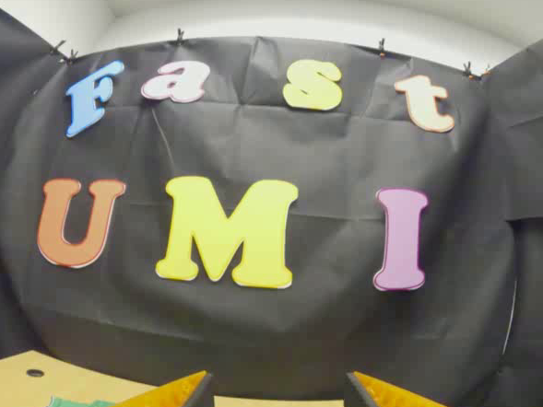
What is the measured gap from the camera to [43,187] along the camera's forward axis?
2.470 ft

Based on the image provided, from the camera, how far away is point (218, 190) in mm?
792

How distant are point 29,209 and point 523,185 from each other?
162.3cm

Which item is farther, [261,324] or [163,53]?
[163,53]

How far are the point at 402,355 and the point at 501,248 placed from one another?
519 mm

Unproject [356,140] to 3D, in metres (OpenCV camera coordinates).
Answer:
(0.269, -0.237, 0.909)

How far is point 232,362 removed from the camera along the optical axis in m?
0.628

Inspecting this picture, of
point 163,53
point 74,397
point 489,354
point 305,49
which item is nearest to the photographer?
point 74,397

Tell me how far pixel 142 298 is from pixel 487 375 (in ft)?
3.509

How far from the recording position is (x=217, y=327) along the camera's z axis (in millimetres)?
647

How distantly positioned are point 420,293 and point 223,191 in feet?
2.046

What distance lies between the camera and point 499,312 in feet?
2.167

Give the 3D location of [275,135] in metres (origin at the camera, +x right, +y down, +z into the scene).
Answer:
(0.011, -0.239, 0.894)

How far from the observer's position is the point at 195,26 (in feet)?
4.047

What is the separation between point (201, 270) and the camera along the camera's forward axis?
0.700m

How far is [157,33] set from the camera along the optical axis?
1197 millimetres

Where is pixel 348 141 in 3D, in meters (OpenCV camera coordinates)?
(0.240, -0.230, 0.906)

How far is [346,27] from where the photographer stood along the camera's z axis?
49.27 inches

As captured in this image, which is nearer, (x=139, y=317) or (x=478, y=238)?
(x=139, y=317)

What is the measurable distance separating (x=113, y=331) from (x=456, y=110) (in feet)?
4.818

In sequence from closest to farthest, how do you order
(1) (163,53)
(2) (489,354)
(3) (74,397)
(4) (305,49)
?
(3) (74,397)
(2) (489,354)
(1) (163,53)
(4) (305,49)

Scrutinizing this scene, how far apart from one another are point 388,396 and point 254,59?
122.2 centimetres

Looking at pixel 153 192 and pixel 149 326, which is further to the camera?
pixel 153 192
